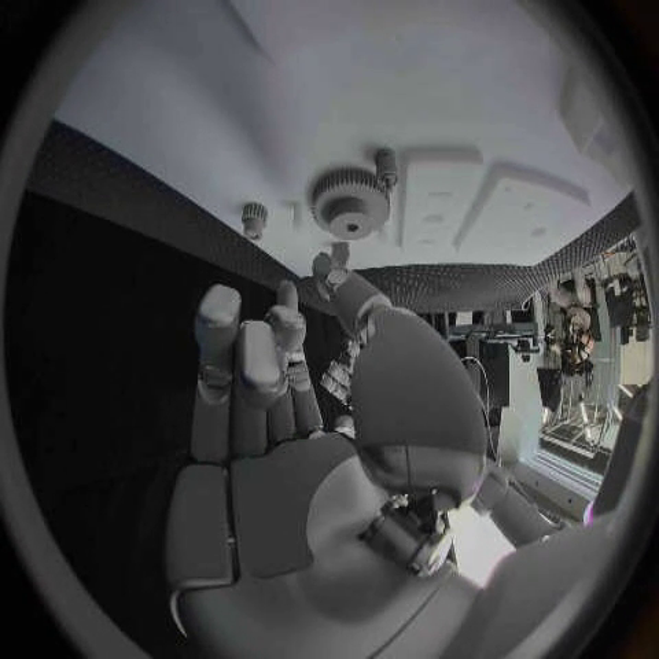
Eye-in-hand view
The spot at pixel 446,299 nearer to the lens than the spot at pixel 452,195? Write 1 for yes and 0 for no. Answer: 0
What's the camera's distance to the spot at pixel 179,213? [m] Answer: 0.127 m
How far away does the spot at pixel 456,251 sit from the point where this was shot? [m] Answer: 0.177 m
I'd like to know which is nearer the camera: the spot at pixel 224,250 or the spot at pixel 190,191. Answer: the spot at pixel 190,191
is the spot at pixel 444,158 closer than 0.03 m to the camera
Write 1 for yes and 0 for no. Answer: 0
